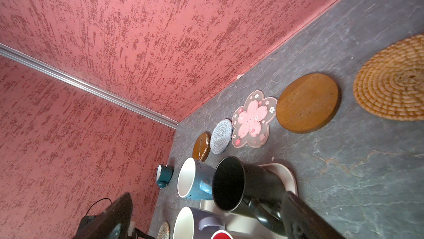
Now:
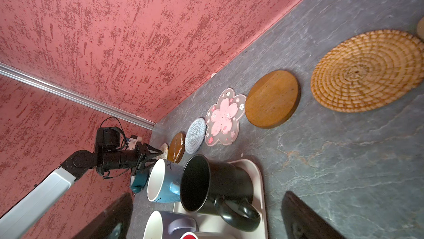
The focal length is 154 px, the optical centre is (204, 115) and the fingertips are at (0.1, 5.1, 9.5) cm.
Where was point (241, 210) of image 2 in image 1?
[274, 214]
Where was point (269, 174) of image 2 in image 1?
[304, 180]
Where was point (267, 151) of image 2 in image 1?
[301, 157]
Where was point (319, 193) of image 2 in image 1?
[364, 204]
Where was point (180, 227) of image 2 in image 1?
[210, 224]
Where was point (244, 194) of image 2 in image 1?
[275, 198]
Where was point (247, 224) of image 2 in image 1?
[282, 228]
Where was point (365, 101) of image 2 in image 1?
[422, 109]
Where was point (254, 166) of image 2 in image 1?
[287, 171]
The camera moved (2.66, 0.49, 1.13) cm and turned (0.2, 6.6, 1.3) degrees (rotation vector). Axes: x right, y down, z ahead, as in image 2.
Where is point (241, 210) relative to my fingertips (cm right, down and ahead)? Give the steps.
Match in image 1: (274, 214)
Lens distortion: small
Corrected for the turn = (274, 214) rotated by (-0.2, -6.6, -1.3) degrees = (256, 209)
Shift in x = 256 - 241 = 15 px
Pixels from centre = 256 - 204 = 52 px
Depth = (focal length * move right - pixels from centre * move ahead) / shift = (154 * 2.66 - 52 * 1.13) / 15 = (409.64 - 58.76) / 15 = 350.88 / 15 = 23.4 cm
Right of the camera ≈ 5.5 cm
Down from the camera ≈ 13.5 cm
From the fingertips = (right, down, depth) - fingertips = (5.5, 13.5, 23.4) - (0.1, 5.1, 9.5) = (5.4, 8.4, 13.9) cm
Is that point where the fingertips would close? no
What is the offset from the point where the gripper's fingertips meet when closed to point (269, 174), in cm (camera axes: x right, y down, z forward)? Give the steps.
Match in image 1: (304, 180)
Lens distortion: small
Corrected for the turn = (304, 180) rotated by (-0.2, -6.6, -1.3) degrees = (282, 174)
Shift in x = 282 - 269 = 13 px
Pixels from centre = 282 - 204 = 78 px
Depth = (focal length * move right - pixels from centre * move ahead) / shift = (154 * 2.66 - 78 * 1.13) / 13 = (409.64 - 88.14) / 13 = 321.5 / 13 = 24.7 cm
Right of the camera ≈ 10.5 cm
Down from the camera ≈ 8.9 cm
From the fingertips = (right, down, depth) - fingertips = (10.5, 8.9, 24.7) - (0.1, 5.1, 9.5) = (10.4, 3.8, 15.2) cm
Is that point where the fingertips would close? no
